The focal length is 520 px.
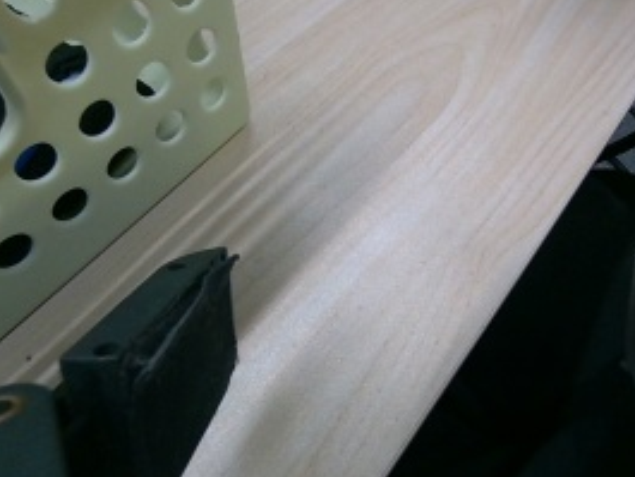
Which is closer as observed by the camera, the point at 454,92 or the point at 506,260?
the point at 506,260

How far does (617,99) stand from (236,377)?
151 mm

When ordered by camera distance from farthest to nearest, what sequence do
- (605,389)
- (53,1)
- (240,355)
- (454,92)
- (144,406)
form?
1. (605,389)
2. (454,92)
3. (240,355)
4. (53,1)
5. (144,406)

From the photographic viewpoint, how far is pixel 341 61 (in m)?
0.181

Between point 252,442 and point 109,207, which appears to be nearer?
point 252,442

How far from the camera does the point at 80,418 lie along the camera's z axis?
0.218ft

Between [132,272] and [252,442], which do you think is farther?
[132,272]

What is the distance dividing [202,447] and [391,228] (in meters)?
0.071

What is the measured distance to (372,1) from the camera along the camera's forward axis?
19.8 cm

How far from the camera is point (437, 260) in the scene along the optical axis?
0.452 ft

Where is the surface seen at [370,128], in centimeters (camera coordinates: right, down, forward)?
(1.7, -3.5, 16.4)

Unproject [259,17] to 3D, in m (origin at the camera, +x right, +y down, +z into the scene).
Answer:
(-0.020, -0.081, 0.195)

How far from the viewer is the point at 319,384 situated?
12.3cm

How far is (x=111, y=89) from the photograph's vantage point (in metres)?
0.119

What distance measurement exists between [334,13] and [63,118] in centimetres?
11.6

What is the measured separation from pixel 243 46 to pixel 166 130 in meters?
0.060

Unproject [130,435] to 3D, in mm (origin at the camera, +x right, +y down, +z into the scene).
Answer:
(-22, 24, 66)

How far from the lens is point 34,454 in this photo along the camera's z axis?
0.057m

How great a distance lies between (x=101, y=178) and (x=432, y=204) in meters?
0.085

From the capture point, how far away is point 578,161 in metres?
0.152

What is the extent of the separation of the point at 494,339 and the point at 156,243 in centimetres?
17.3

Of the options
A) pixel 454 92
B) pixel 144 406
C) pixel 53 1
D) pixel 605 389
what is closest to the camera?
pixel 144 406

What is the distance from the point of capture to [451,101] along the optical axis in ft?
0.552
